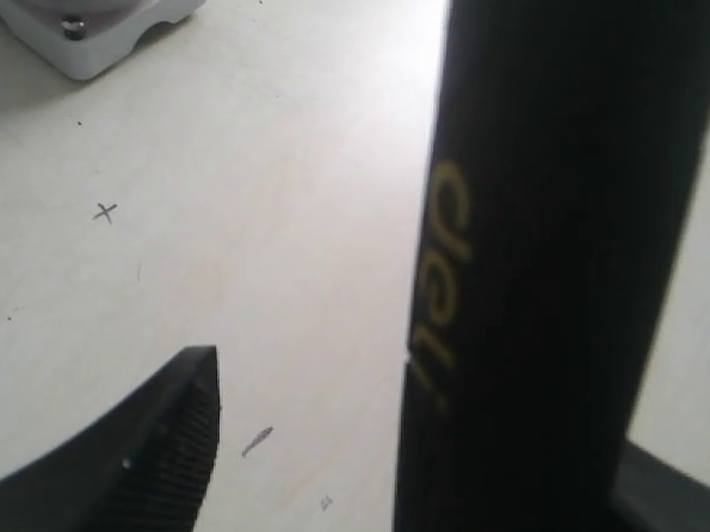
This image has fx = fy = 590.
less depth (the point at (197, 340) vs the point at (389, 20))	the point at (197, 340)
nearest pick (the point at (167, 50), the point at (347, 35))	the point at (167, 50)
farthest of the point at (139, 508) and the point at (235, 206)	the point at (235, 206)
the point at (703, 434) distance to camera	282 millimeters
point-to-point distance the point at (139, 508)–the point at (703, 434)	282 millimeters
